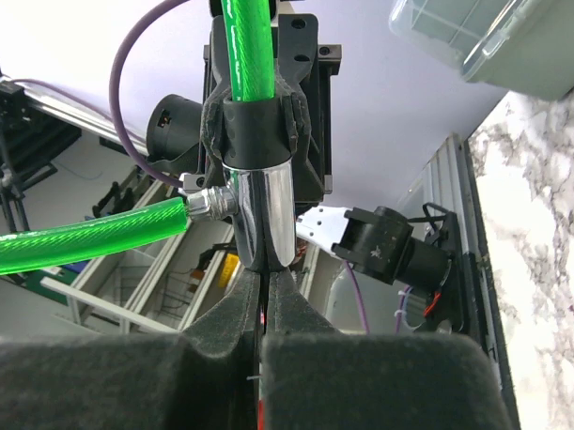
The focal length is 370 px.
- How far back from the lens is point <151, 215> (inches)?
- 4.2 inches
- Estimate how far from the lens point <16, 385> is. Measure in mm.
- 31 millimeters
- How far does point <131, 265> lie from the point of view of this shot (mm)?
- 2217 millimeters
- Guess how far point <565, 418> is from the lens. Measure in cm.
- 26.4 centimeters
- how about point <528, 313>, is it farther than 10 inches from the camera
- Yes
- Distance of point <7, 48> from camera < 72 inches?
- Yes
